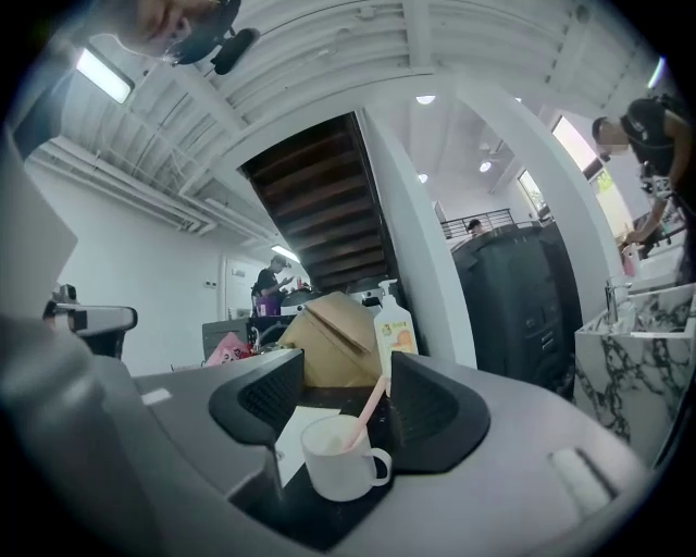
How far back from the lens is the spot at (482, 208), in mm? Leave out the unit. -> 5357
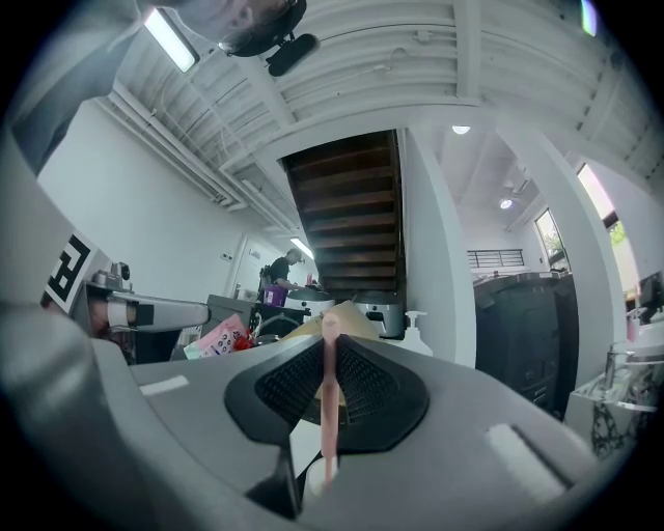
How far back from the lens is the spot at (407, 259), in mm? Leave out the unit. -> 2155
